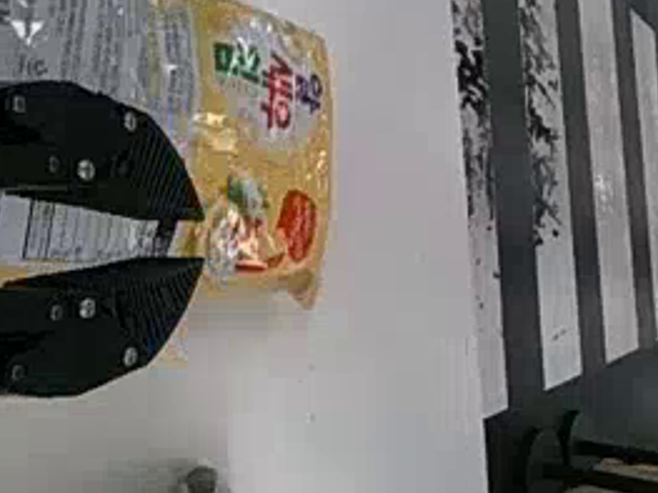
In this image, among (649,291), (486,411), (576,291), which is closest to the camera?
(486,411)

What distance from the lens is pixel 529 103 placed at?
7.713 feet

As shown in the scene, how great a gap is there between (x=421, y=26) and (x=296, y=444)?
1.335 feet

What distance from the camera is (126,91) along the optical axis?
10.36 inches

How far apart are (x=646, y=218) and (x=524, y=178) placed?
5.593 ft

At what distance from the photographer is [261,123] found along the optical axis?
0.312 m

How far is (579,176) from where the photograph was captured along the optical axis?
2687 millimetres

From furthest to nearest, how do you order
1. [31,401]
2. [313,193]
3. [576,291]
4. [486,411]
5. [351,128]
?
[576,291] > [486,411] > [351,128] > [313,193] > [31,401]

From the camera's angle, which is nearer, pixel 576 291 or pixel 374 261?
pixel 374 261

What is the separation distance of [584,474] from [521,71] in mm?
1672

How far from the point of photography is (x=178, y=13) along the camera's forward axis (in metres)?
0.285

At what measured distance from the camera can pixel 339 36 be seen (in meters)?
0.455

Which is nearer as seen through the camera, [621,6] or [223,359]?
[223,359]

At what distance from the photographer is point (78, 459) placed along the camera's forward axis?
29.7 cm

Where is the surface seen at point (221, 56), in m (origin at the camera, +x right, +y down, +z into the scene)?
(-0.057, -0.102, 0.294)

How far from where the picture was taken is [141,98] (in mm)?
266

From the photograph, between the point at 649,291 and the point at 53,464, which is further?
the point at 649,291

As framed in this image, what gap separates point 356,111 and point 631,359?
321.3 cm

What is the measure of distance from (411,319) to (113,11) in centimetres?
34.0

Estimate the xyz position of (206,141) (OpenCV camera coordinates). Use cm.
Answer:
(-6.4, -5.5, 28.8)

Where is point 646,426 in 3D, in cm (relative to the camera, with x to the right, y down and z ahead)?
(191.8, 108.8, 315.4)

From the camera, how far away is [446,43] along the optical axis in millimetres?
564

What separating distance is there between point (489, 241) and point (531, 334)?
486 mm
